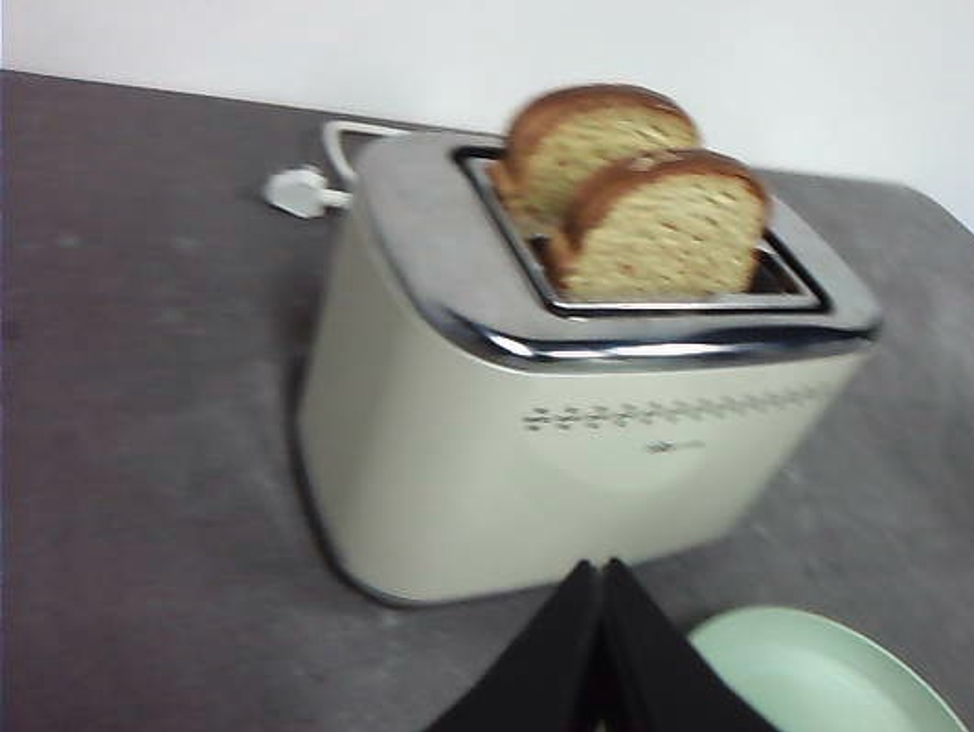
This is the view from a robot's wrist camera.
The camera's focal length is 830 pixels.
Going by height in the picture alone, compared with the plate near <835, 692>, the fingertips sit higher.
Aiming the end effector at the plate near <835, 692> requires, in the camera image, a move down.
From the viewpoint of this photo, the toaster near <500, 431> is 31.8cm away.
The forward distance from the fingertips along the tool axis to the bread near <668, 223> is 24.7cm.
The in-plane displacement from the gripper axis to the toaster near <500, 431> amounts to 4.0cm left and 5.8cm down.
